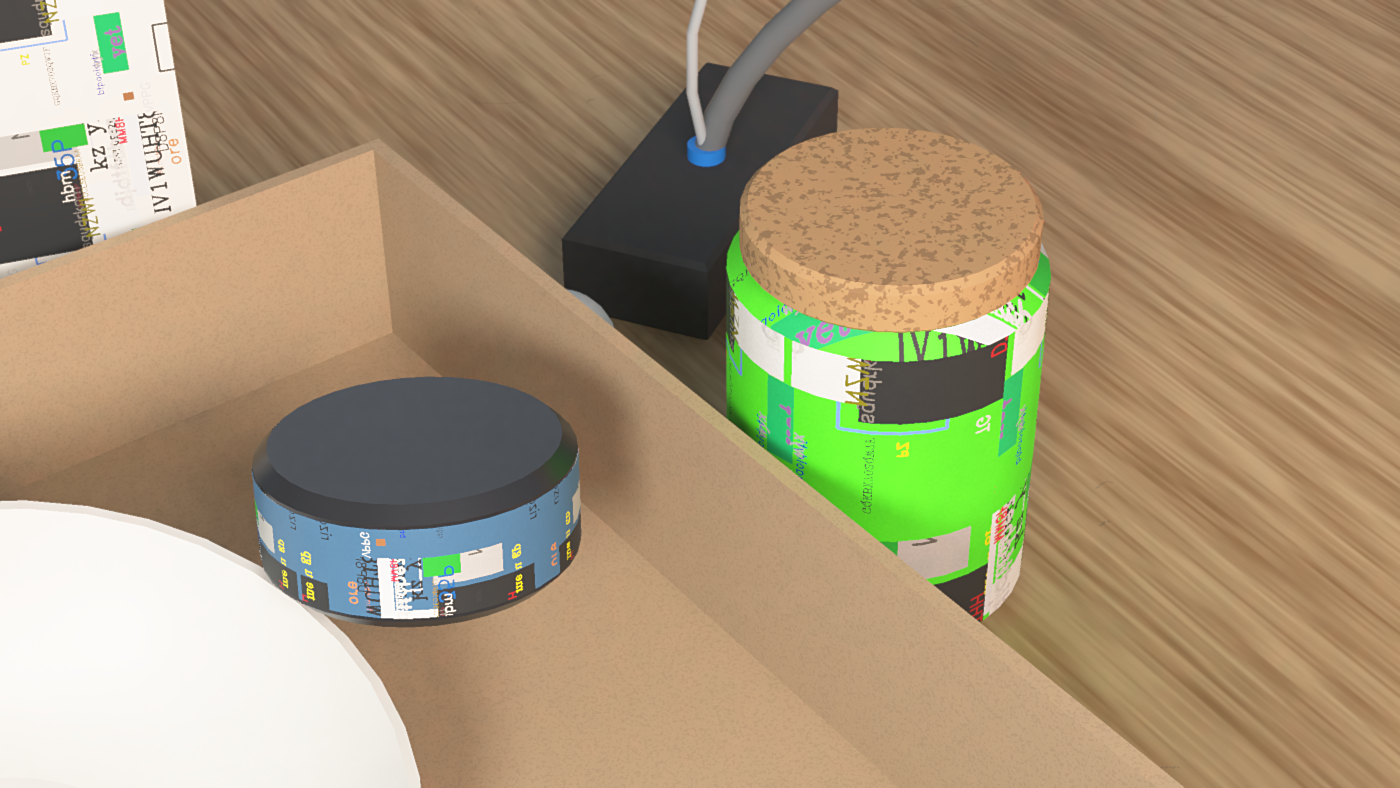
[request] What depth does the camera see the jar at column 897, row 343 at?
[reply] about 0.613m
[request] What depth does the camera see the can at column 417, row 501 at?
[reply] about 0.588m
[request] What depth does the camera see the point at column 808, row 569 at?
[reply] about 0.632m
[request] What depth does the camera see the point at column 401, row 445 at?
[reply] about 0.617m
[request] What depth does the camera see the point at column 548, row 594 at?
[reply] about 0.698m
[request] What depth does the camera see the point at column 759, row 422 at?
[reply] about 0.648m
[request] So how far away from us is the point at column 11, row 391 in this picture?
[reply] about 0.718m
